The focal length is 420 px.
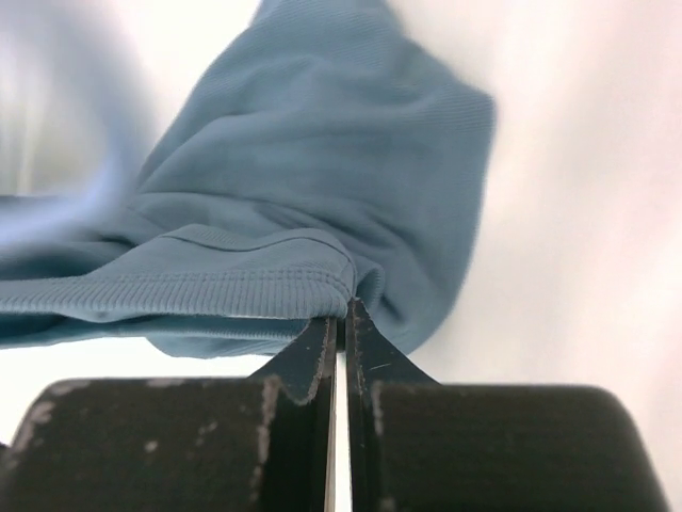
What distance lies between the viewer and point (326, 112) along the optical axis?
0.21 m

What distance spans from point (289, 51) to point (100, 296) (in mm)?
154

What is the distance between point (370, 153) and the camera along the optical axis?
0.21m

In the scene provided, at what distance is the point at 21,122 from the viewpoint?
1.025 feet

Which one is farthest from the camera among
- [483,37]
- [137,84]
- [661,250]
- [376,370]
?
[137,84]

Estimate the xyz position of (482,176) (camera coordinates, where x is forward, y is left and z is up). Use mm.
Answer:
(204, -67, 40)

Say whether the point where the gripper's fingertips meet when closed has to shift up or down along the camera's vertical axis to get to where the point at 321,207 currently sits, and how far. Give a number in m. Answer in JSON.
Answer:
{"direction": "up", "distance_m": 0.043}

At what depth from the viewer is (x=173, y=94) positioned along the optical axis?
0.873ft

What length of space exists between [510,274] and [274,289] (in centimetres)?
12.5

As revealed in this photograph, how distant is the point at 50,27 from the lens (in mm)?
299

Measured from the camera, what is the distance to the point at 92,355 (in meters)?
0.30

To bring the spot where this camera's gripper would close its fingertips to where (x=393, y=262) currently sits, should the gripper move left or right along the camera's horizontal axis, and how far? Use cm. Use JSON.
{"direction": "right", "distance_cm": 2.5}

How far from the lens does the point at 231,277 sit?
142 mm

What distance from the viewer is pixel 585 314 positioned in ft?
0.64

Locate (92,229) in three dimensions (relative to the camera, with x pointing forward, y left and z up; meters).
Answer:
(0.237, 0.146, 0.017)

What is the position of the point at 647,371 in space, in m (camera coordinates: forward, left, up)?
(0.187, -0.137, -0.051)

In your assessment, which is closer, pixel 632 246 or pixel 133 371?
pixel 632 246

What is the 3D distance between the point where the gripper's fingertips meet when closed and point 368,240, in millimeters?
66

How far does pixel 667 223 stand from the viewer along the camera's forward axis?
18.2cm

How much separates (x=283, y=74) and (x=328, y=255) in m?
0.11

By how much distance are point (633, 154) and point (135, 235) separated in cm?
25.3

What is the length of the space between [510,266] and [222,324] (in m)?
0.14

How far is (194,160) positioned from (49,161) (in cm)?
15.2

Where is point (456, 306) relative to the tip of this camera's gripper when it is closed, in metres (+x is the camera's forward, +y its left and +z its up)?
(0.064, -0.058, -0.008)

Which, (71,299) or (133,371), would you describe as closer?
(71,299)

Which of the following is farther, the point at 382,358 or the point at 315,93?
the point at 315,93

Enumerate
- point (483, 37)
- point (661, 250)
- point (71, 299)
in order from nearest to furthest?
point (71, 299) < point (661, 250) < point (483, 37)
